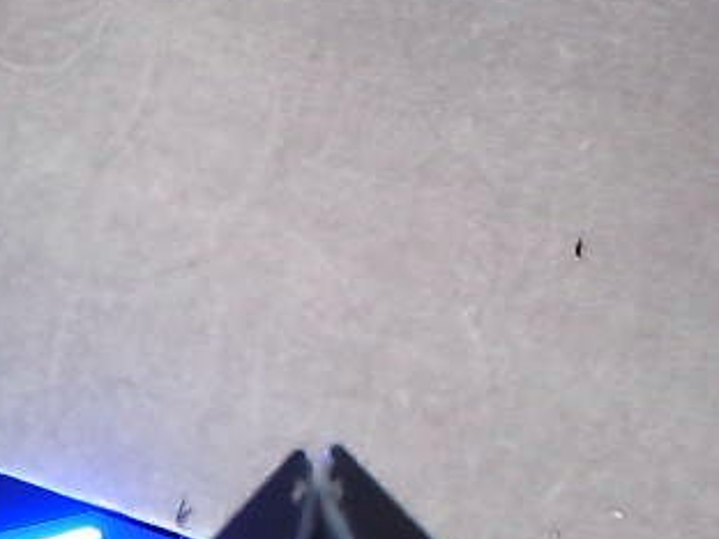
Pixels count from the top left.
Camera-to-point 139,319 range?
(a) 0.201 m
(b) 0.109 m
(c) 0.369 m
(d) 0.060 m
(c) 0.369 m

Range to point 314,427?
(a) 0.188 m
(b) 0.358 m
(b) 0.358 m

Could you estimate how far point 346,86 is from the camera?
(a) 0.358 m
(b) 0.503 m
(a) 0.358 m

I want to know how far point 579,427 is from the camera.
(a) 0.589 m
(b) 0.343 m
(b) 0.343 m

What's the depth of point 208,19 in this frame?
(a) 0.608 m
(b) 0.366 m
(b) 0.366 m

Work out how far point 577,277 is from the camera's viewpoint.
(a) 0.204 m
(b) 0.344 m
(b) 0.344 m

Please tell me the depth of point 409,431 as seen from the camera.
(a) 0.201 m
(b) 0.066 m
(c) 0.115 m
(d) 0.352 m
(d) 0.352 m

